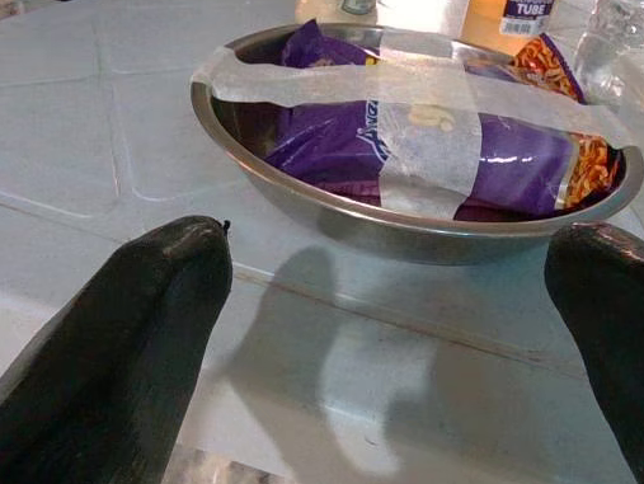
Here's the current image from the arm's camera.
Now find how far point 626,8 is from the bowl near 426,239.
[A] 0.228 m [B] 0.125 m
[A]
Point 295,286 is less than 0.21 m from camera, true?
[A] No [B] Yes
[B]
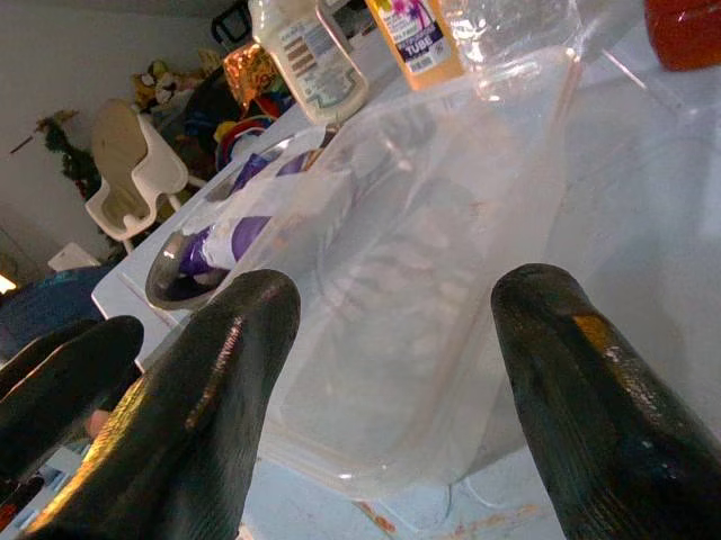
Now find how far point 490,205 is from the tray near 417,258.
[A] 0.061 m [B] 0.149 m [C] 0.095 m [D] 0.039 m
[D]
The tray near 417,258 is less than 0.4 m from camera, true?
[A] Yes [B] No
[A]
